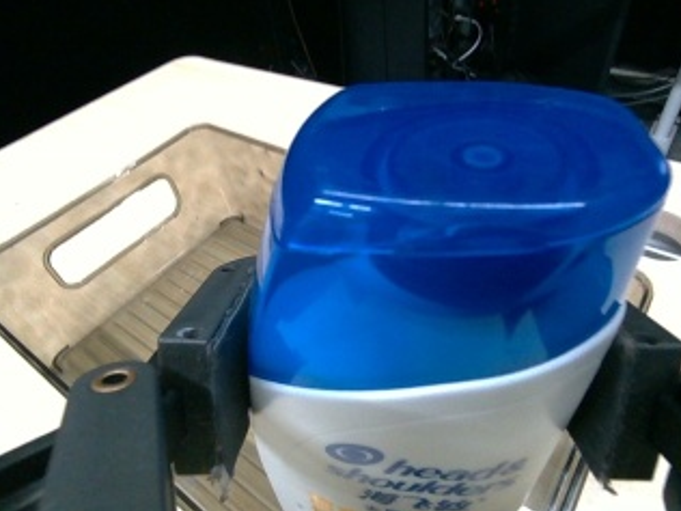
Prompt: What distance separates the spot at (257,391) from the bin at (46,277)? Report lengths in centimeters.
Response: approximately 22.3 cm

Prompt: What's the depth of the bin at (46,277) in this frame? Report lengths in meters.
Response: approximately 0.251 m

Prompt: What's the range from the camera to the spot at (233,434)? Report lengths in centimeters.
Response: approximately 7.8 cm

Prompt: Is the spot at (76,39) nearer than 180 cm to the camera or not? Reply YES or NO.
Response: YES

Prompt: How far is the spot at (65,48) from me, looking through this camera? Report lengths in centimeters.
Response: approximately 90.2 cm

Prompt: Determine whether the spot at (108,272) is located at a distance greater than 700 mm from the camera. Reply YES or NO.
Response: NO

